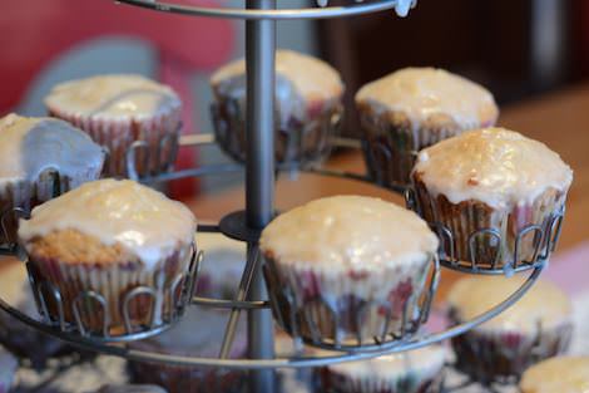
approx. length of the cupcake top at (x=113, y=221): 0.070 metres
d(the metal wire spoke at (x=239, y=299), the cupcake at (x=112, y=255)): 0.057 metres
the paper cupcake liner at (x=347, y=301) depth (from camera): 0.572 metres
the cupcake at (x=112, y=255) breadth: 0.068 metres
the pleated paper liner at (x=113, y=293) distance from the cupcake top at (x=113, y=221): 0.028 metres
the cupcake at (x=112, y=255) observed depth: 0.570 metres
